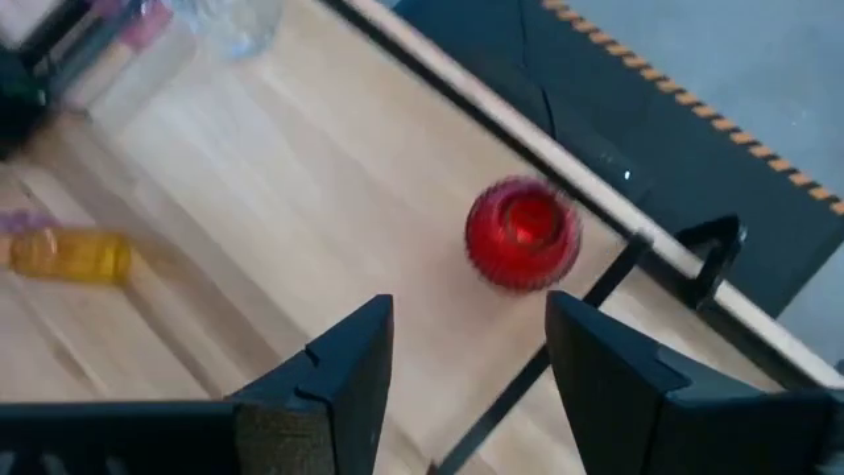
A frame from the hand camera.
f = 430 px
- fingertips → the red vase: 8.3 centimetres
